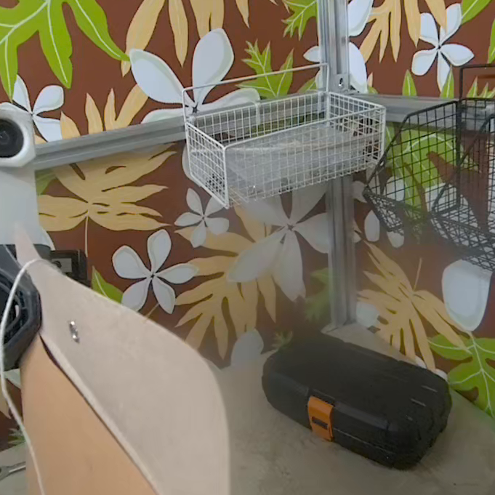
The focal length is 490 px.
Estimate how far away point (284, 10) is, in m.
0.789
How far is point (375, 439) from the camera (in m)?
0.627
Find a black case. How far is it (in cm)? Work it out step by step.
Position in the image: (388, 399)
Endpoints: (265, 367), (442, 430)
Span in the image = √((442 − 265)² + (430 − 367)²) = 188 px
Physical span ≈ 25.1 cm
Depth = focal length × physical span / span in the image = 490 × 25.1 / 188 = 65.4 cm
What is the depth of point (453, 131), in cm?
63.1
